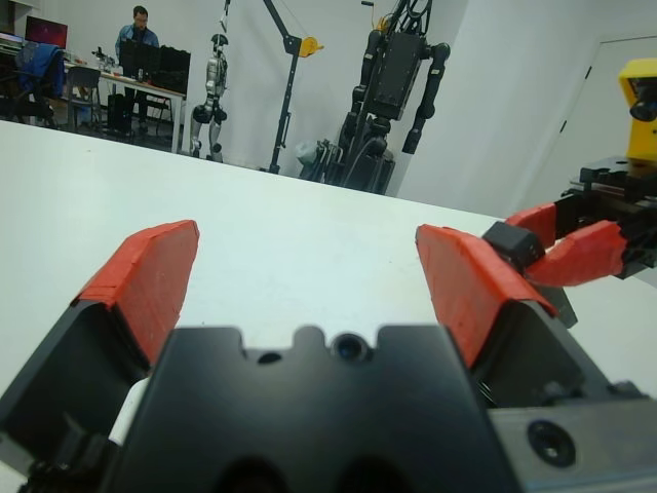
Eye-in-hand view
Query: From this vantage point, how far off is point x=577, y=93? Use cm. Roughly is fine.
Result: 245 centimeters
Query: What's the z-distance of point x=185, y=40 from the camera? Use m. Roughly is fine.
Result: 2.77 meters
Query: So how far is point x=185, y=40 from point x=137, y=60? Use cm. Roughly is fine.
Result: 49 centimeters
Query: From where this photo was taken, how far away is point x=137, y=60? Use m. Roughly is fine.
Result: 2.57 meters
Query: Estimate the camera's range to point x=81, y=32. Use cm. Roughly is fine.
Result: 271 centimeters
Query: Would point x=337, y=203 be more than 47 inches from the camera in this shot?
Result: No
